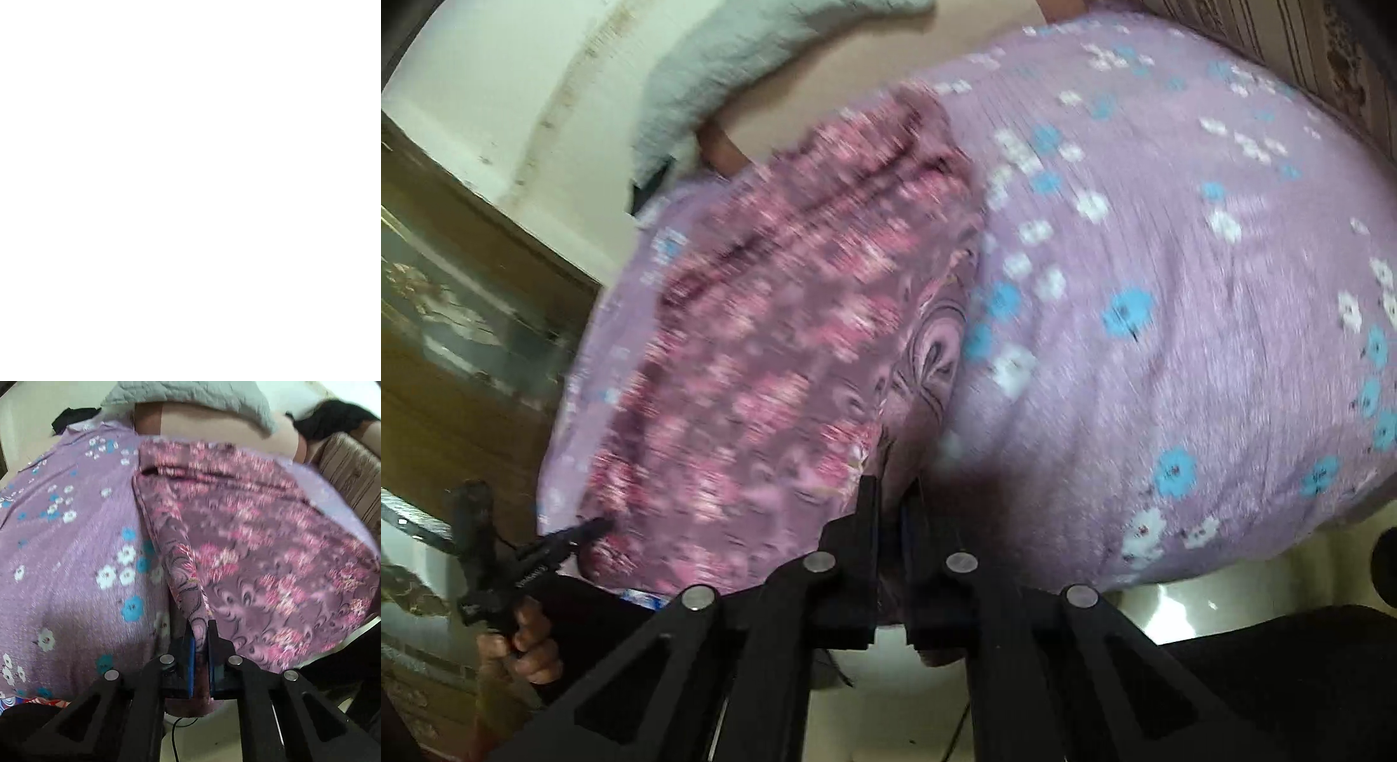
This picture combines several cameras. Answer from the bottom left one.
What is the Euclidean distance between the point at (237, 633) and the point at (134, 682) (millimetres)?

142 mm

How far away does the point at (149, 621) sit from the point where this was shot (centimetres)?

19.3 cm

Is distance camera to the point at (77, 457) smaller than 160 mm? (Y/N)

N

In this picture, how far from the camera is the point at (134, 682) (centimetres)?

6.4 cm

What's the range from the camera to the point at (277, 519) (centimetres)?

31.1 cm

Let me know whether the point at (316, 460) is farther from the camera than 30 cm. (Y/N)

Y

